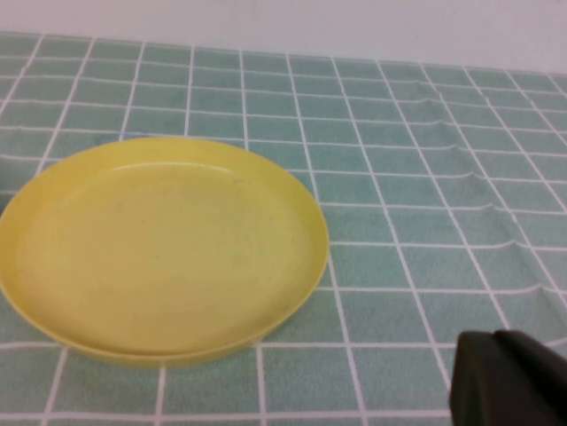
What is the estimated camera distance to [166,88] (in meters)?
0.474

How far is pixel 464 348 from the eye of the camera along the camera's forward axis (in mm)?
108

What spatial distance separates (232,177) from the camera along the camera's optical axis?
0.383m

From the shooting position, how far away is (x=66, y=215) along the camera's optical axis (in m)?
0.335

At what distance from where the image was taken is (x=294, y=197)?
364 millimetres

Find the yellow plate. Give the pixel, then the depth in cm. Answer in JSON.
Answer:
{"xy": [159, 248], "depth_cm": 32.4}

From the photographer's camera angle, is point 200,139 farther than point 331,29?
No

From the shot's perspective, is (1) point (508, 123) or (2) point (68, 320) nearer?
(2) point (68, 320)

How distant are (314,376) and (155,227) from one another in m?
0.138

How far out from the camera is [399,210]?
0.384m

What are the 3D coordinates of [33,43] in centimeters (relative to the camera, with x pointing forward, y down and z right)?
(50.2, -16.3, -22.6)

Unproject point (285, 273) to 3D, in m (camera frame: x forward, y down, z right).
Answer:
(0.321, 0.033, 0.006)

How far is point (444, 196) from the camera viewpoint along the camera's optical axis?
404mm

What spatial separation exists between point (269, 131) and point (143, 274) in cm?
18.5

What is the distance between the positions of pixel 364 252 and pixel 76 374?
18.4 cm

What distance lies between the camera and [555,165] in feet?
1.495

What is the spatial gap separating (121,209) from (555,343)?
0.273 m

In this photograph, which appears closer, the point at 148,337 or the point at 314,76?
the point at 148,337
